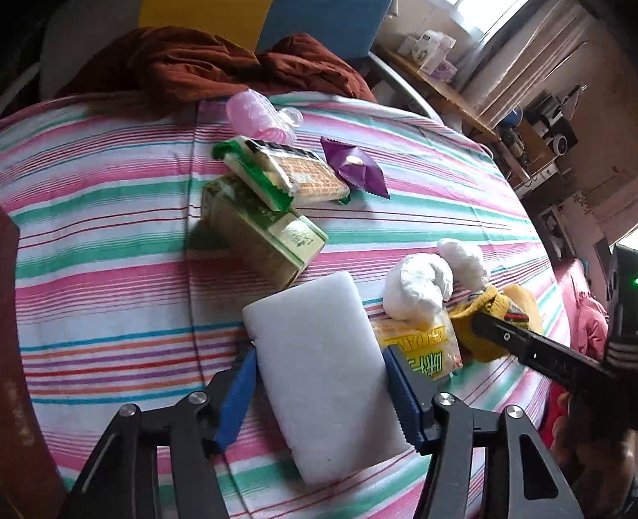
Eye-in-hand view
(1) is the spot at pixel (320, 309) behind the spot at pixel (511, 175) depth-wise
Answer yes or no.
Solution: No
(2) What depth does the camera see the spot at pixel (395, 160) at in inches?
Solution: 11
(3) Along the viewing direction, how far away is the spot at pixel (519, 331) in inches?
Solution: 5
